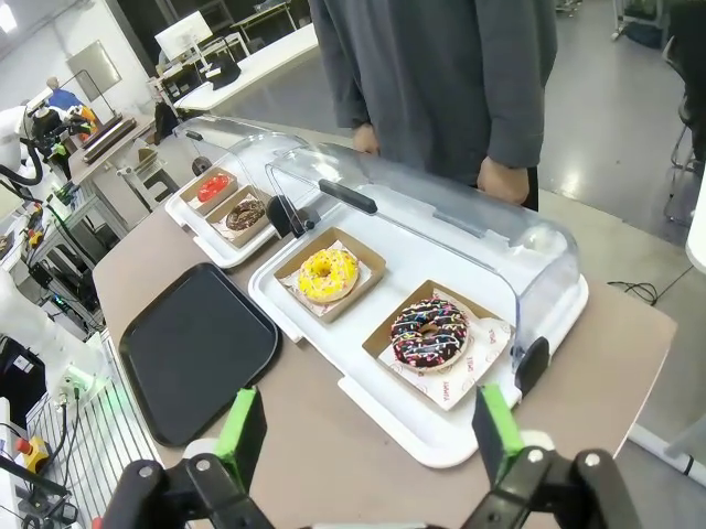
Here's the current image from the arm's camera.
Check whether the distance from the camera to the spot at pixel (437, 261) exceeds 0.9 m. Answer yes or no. No
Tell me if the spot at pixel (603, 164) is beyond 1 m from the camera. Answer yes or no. Yes
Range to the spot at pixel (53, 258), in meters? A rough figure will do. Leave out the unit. 1.9
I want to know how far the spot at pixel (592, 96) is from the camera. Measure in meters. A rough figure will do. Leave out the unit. 2.1
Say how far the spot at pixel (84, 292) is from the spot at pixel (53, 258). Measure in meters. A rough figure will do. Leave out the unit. 0.3
